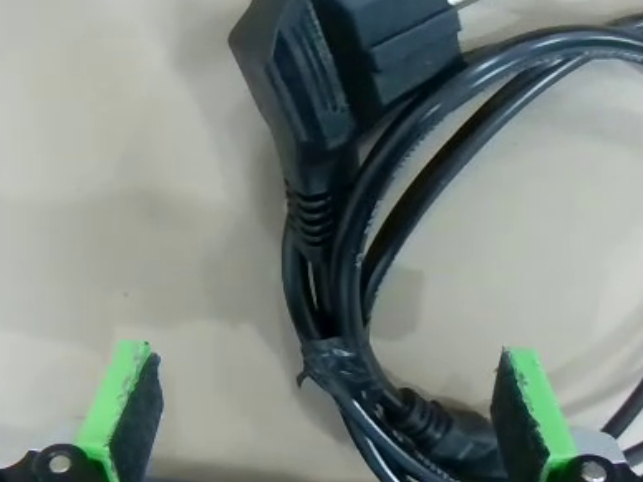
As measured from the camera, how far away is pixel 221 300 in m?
0.158

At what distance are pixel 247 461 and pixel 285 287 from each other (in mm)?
81

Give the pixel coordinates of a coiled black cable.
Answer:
(330, 282)

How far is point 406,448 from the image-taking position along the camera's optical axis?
6.38 inches

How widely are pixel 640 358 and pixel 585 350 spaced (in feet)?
0.081

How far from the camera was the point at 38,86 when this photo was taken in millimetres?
129

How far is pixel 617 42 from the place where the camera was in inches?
4.49

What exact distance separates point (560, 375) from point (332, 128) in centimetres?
12.3

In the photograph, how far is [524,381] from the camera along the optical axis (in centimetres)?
11.3

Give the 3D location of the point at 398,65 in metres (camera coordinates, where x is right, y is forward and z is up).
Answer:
(0.013, 0.100, 0.030)

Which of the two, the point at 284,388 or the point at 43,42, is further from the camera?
the point at 284,388

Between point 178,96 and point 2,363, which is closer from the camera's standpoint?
point 178,96

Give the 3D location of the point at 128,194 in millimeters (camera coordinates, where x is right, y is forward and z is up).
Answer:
(-48, 143, 11)

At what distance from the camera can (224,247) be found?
15.1cm

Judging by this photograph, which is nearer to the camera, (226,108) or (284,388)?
(226,108)

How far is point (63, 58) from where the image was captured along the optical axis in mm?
126

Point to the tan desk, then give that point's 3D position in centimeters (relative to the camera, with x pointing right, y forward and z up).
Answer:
[48,115], at (-6.6, 13.2, 2.9)

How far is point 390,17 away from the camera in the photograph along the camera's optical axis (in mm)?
94

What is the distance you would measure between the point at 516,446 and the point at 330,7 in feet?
0.293
